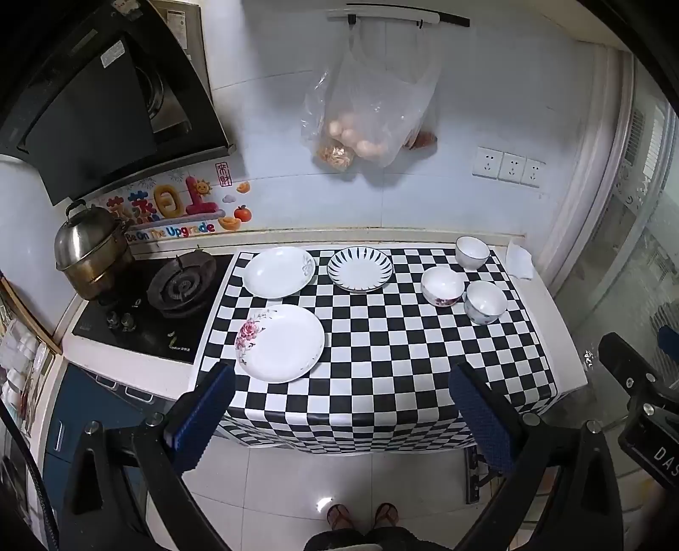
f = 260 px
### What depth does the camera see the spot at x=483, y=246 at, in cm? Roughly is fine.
The camera is 70 cm from the spot at x=483, y=246.

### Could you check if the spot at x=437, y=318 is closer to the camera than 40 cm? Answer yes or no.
No

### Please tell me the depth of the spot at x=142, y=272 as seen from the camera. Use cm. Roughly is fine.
It's roughly 75 cm from the lens.

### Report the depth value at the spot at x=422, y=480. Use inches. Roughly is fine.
Roughly 35 in.

